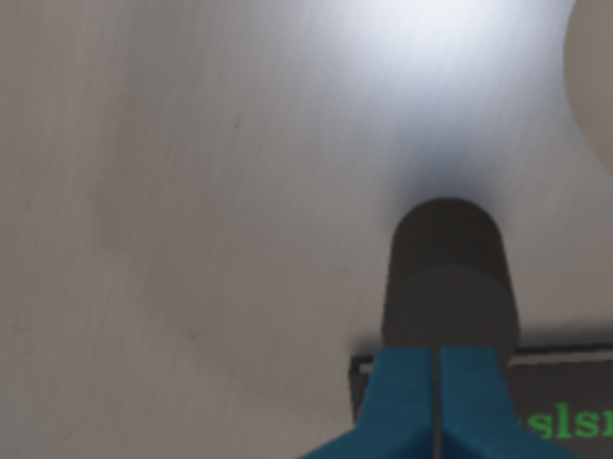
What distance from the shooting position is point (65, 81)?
0.232 m

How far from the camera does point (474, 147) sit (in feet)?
0.733

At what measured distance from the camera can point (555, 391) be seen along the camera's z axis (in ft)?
0.753

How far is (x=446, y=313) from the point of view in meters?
0.187

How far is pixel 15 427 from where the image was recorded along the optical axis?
0.266m

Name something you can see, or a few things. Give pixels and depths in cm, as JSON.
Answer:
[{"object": "cylinder", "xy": [450, 282], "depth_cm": 18.5}]

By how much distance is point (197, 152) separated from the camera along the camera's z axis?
233 mm

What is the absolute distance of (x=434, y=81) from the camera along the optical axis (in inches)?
8.65

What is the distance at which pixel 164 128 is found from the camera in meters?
0.232
